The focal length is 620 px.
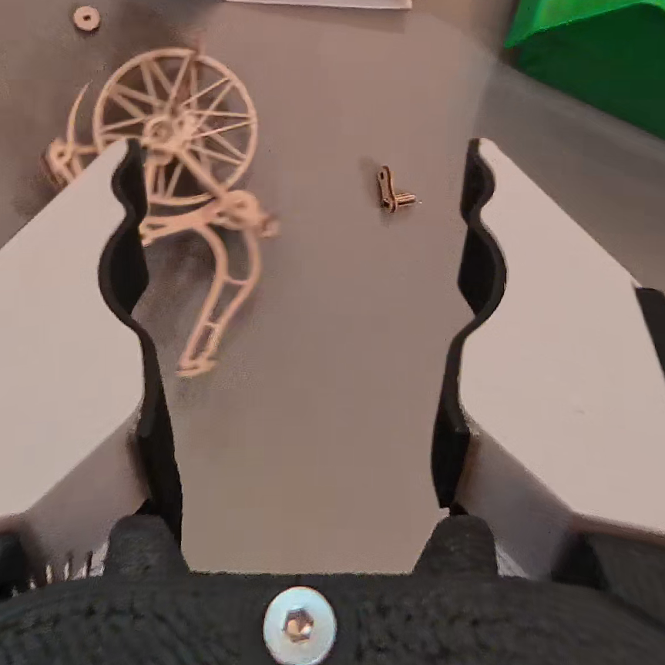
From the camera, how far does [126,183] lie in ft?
0.374

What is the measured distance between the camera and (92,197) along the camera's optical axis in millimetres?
105

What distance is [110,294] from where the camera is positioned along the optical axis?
0.304 ft

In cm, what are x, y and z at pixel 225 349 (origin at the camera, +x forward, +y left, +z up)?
(27.2, 4.7, -0.4)

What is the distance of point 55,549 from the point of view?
7.0 centimetres

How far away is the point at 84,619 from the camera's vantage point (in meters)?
0.056

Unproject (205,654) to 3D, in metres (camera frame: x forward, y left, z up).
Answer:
(0.055, 0.010, -0.024)

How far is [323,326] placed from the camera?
27.9 centimetres

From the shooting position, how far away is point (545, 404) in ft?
0.256

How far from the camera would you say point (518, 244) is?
0.326 feet

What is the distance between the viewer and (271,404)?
279 millimetres
